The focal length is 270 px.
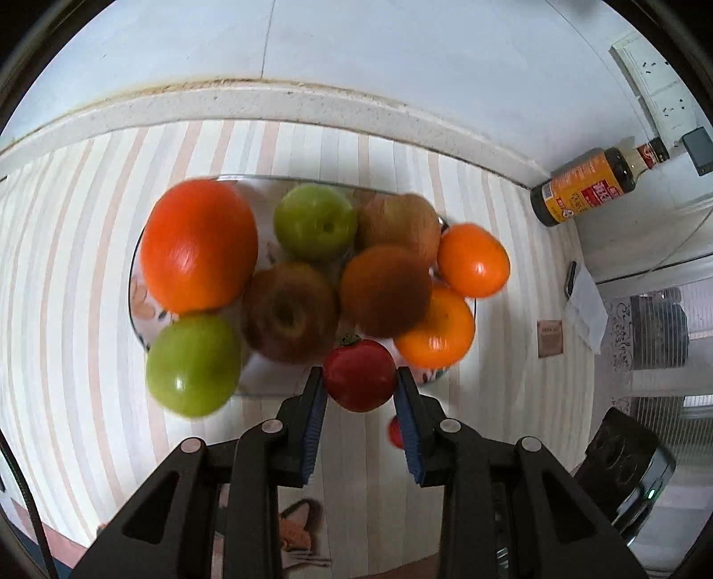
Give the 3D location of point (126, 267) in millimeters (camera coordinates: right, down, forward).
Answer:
(-190, -28, 162)

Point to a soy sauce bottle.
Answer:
(588,185)

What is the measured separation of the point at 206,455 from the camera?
0.062 metres

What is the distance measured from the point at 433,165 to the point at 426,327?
20.4 cm

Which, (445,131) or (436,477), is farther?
(445,131)

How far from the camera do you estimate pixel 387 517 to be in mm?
200

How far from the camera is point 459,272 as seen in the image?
0.184 m

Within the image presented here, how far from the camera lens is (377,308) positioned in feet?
0.458

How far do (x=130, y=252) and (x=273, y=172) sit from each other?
144 mm

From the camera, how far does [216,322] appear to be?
0.424 ft

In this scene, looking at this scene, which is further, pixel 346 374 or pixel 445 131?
pixel 445 131

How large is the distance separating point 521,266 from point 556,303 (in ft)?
0.319

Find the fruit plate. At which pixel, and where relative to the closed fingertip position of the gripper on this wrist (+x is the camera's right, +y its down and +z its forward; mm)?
[250,383], offset (-72, 19, 35)

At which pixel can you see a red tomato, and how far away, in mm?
(359, 375), 104 mm

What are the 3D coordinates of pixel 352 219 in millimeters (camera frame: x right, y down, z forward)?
(-4, -53, 167)

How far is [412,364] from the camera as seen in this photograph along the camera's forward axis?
7.60 inches

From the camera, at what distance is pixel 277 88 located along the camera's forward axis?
0.184 m

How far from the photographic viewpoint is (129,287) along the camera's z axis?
139 millimetres

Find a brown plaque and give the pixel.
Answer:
(549,339)

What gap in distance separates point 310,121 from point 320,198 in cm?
14.6
